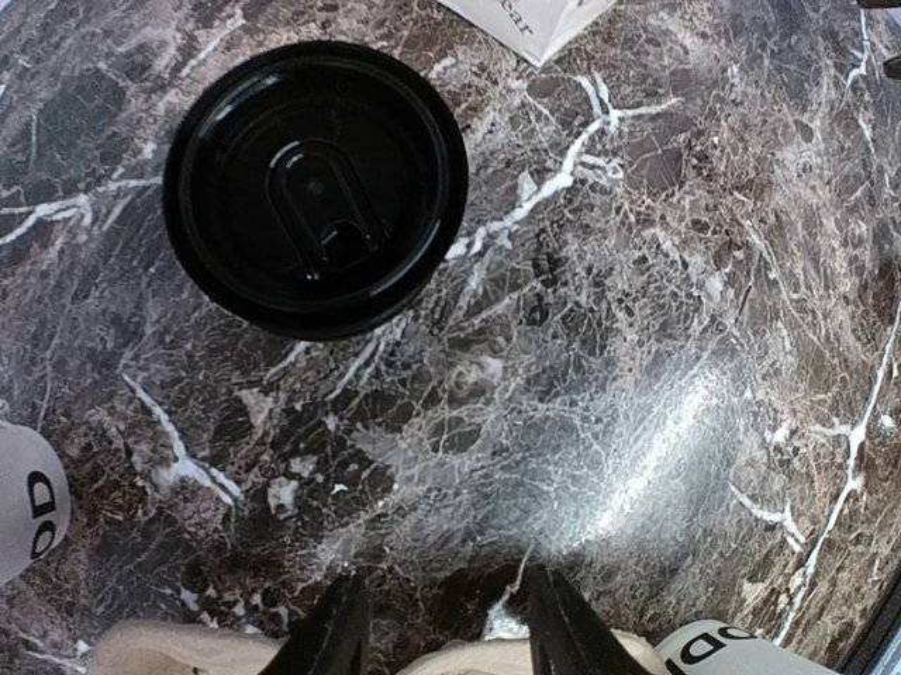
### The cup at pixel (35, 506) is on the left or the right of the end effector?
left

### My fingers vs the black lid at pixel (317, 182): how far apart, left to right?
left 1.6 inches

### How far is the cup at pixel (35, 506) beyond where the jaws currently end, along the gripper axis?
about 1.3 inches

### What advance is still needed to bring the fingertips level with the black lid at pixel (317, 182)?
about 3.3 inches

